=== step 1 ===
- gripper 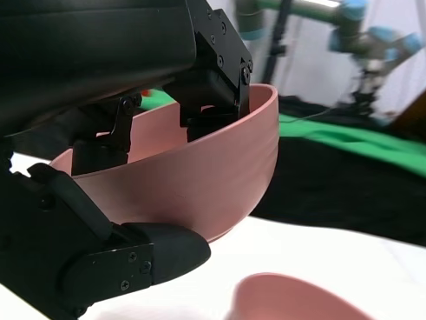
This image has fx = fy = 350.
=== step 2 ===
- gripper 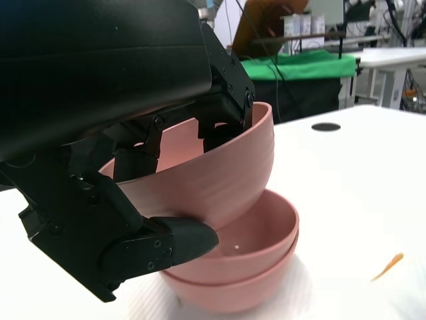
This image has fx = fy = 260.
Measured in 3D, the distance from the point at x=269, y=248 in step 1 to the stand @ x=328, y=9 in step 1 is 97.4 cm.
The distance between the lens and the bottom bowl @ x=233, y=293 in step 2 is 17.1 cm.
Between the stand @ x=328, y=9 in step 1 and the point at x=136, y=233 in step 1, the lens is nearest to the point at x=136, y=233 in step 1.
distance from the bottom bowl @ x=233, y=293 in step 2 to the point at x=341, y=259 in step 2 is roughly 11.8 cm
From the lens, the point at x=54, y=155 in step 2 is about 7.3 cm away.
